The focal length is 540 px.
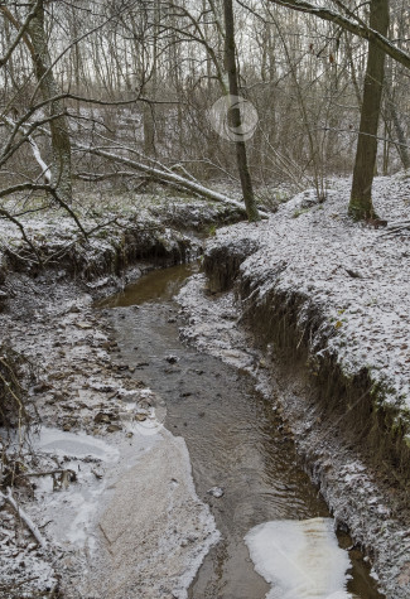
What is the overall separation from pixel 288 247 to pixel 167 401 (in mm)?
3967

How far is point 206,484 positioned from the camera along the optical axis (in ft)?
16.0

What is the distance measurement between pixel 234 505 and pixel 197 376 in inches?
108

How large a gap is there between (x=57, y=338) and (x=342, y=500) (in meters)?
5.14

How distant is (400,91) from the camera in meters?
21.9

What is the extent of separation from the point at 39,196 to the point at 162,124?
9.16m

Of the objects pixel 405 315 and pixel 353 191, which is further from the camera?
pixel 353 191

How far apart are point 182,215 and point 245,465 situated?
10.5 metres

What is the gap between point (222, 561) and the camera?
3.92m

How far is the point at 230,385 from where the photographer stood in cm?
692

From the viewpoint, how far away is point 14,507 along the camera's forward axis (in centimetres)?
382

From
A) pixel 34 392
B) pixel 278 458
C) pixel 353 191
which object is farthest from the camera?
pixel 353 191

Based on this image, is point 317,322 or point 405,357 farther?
point 317,322

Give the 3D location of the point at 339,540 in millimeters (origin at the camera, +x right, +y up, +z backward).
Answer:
(1048, -1871, -4079)

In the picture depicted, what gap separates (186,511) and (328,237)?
6.37 metres

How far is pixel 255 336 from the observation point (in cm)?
802

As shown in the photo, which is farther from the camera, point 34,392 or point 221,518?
point 34,392

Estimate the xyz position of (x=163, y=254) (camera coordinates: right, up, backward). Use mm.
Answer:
(-992, 1072, -13079)

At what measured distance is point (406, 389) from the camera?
169 inches

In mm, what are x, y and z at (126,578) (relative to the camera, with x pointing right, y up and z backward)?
(-555, -1978, -3737)

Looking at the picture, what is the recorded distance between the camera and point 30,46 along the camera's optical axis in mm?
10401

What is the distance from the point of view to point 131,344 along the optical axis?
828cm

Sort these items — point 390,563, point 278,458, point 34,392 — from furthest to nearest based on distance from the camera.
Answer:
point 34,392, point 278,458, point 390,563
